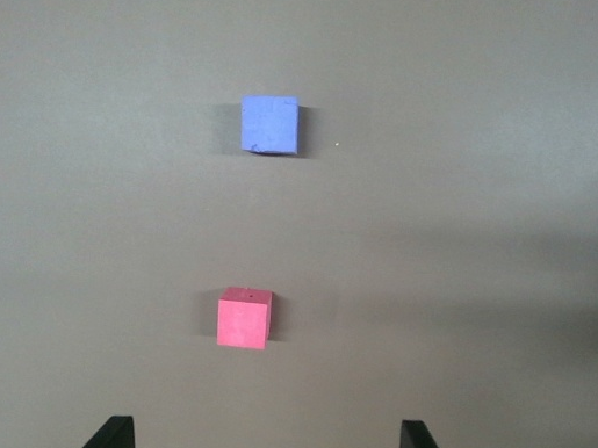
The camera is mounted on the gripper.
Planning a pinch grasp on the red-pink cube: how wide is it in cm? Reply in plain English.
Around 6.3 centimetres across.

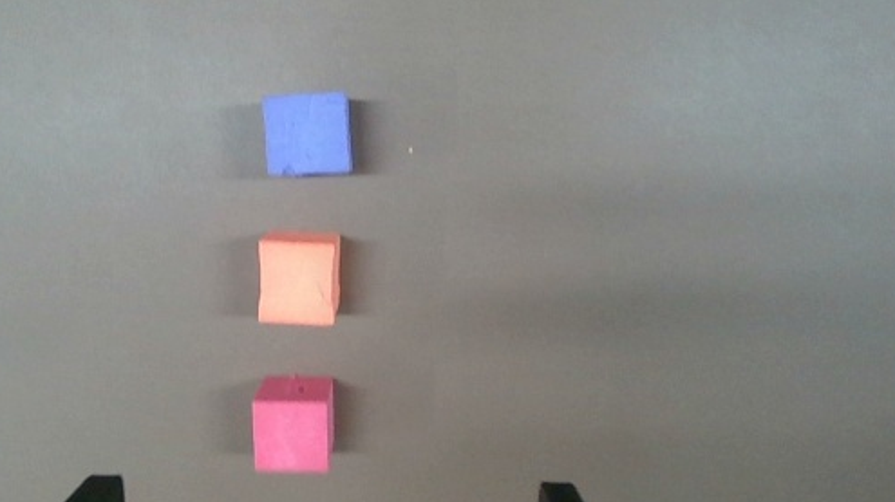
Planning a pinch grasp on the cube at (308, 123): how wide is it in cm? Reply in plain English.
Around 6.1 centimetres across.

